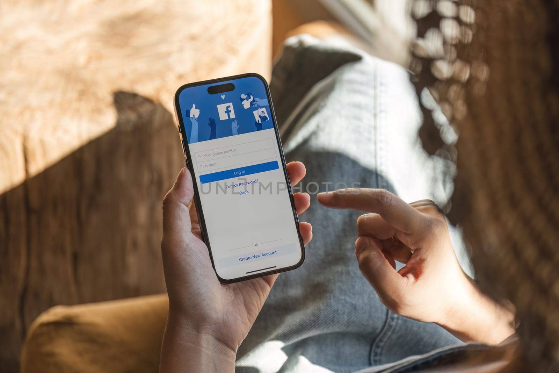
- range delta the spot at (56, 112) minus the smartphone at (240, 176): 12.7 centimetres
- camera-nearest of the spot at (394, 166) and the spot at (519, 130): the spot at (519, 130)
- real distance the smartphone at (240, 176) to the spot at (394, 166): 15.3 centimetres
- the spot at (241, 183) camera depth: 42.8 centimetres
